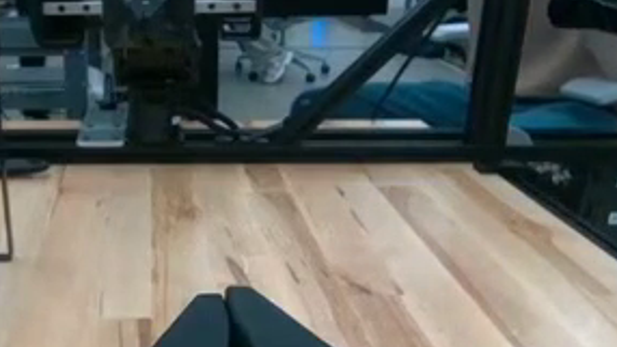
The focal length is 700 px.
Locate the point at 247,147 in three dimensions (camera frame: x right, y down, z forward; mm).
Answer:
(-70, -29, 784)

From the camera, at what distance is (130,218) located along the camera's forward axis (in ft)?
1.99

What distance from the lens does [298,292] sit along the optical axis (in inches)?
19.94

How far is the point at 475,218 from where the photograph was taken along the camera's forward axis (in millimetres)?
674

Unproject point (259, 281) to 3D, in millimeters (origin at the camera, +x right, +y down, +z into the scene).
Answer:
(-37, 80, 518)

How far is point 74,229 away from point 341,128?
0.41 metres

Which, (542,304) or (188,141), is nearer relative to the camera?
(542,304)

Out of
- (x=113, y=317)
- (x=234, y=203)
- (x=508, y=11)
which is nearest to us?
(x=113, y=317)

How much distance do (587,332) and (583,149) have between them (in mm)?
413

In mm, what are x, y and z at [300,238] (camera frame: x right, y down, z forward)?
(-8, 55, 598)

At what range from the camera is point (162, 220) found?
1.997 feet

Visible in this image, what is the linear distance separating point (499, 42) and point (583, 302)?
1.137ft

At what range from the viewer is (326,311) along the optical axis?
0.49 metres

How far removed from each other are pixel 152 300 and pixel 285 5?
3.189 ft

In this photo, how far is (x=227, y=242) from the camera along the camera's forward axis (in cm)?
57.6

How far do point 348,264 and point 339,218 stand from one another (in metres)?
0.09

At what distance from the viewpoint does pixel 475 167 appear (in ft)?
2.69

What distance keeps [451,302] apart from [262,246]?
0.15m

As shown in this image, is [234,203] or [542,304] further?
[234,203]

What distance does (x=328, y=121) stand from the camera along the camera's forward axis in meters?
0.91

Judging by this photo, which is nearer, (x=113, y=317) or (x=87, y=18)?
(x=113, y=317)

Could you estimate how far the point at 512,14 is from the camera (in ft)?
2.57

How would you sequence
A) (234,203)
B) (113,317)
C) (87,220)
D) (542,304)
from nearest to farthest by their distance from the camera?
1. (113,317)
2. (542,304)
3. (87,220)
4. (234,203)
